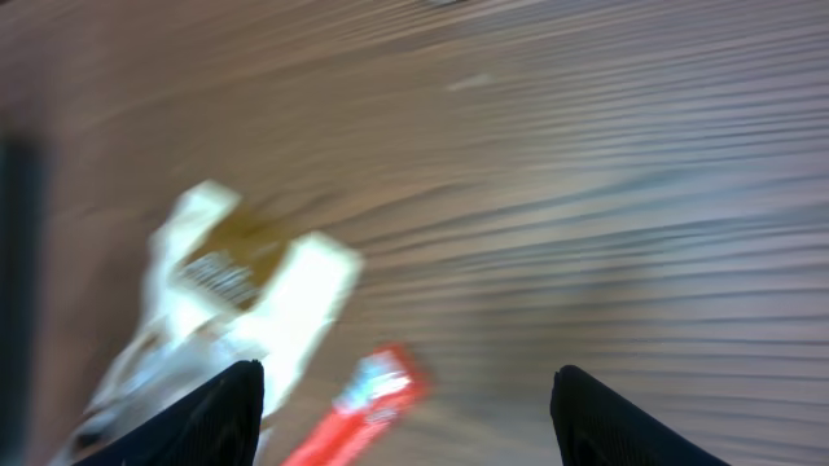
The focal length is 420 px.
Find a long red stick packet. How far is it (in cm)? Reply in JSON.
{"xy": [381, 394], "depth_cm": 23.3}
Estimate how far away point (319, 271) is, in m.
0.26
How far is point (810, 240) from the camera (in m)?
0.16
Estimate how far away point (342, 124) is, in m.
0.27
